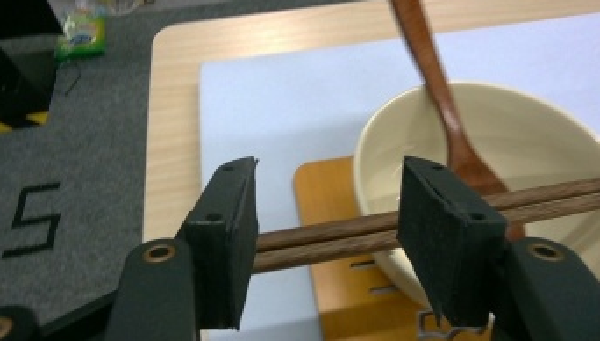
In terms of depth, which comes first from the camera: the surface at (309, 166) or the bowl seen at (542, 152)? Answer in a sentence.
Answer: Between the bowl seen at (542, 152) and the surface at (309, 166), the nearer to the camera turns out to be the bowl seen at (542, 152).
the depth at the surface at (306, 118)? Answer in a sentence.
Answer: The distance between the lens and the surface at (306, 118) is 28 cm.
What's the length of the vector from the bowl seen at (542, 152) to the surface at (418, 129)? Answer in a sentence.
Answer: The distance separating the bowl seen at (542, 152) and the surface at (418, 129) is roughly 6 cm.
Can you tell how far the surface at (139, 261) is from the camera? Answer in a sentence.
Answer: From the lens, the surface at (139, 261) is about 7 cm away.
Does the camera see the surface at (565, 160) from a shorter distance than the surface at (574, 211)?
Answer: no
